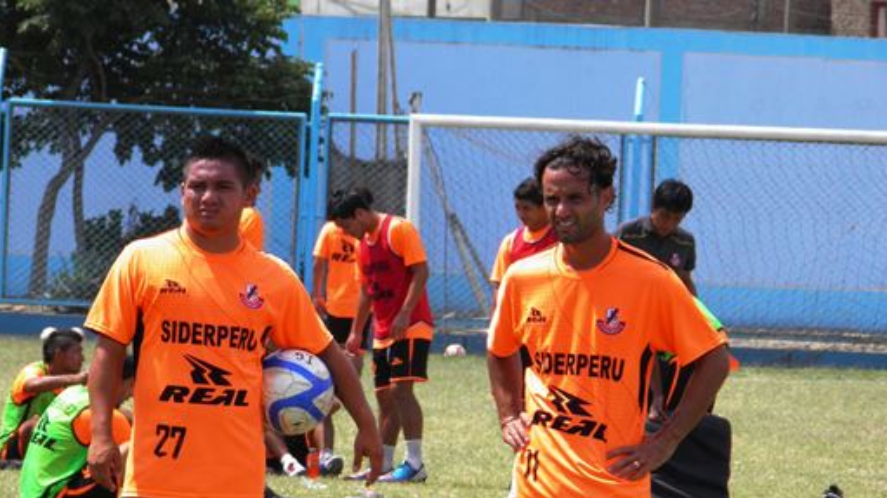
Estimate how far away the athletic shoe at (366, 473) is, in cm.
5800.0
